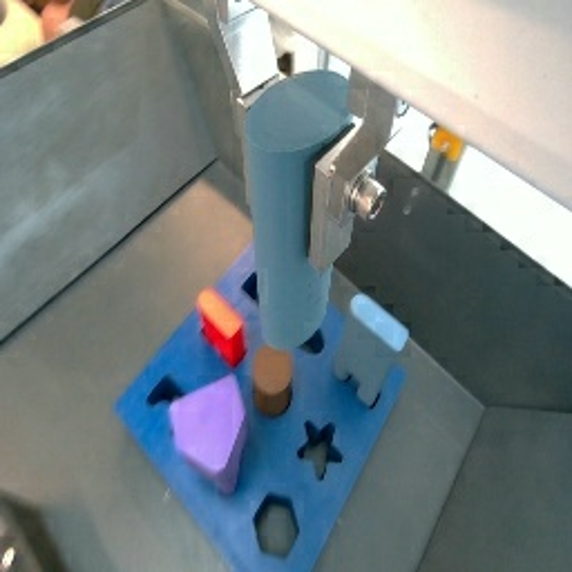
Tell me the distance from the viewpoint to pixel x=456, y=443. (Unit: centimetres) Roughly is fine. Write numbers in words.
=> Forty-one centimetres
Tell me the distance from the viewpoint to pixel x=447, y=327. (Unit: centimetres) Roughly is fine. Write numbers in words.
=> Forty-two centimetres
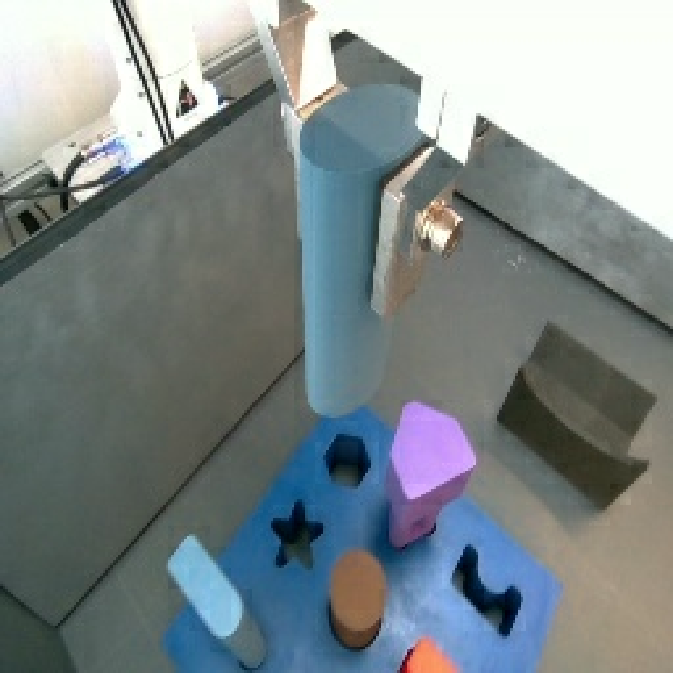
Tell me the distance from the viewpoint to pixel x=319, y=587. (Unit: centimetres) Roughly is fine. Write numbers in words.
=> Thirty-three centimetres
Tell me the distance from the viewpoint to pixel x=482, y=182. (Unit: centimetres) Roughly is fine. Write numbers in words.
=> Sixty-two centimetres
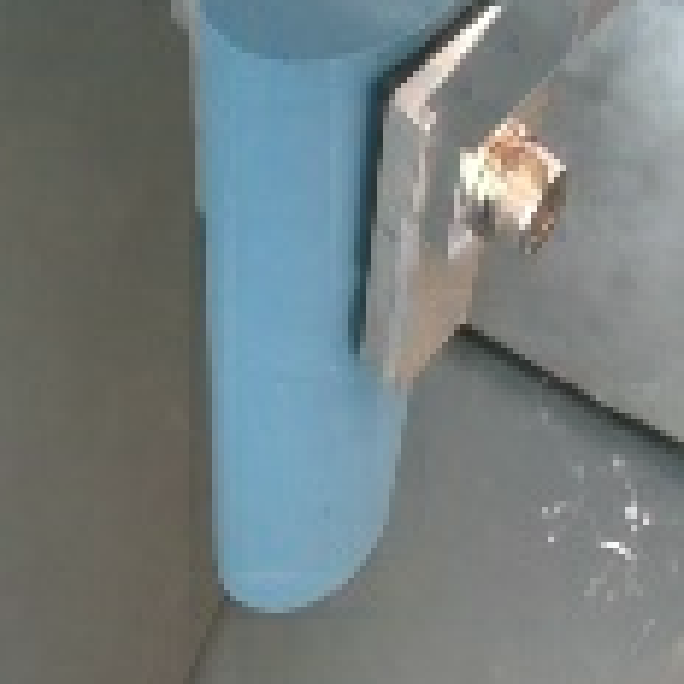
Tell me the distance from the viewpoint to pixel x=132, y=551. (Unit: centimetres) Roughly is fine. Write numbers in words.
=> Thirty-one centimetres
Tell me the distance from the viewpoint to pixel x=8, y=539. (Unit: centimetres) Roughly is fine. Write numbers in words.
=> Twenty-seven centimetres
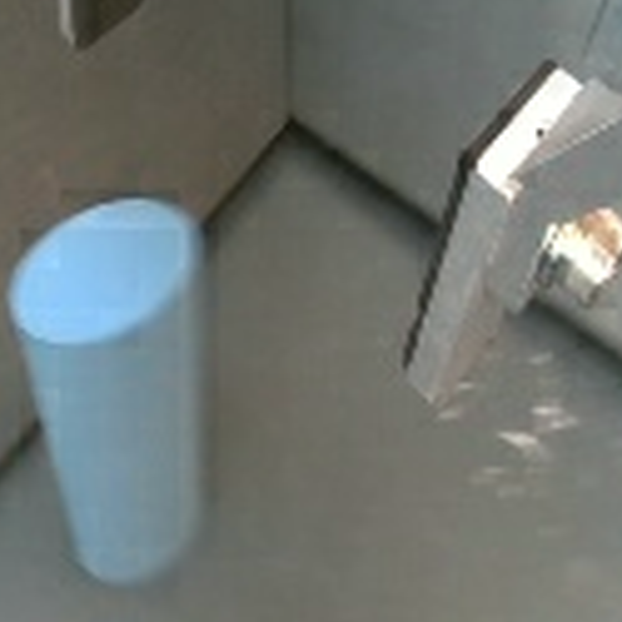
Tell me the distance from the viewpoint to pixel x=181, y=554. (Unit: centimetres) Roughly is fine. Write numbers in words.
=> Twenty-five centimetres
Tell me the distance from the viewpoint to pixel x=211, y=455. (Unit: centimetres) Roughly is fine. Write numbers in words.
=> Twenty-seven centimetres
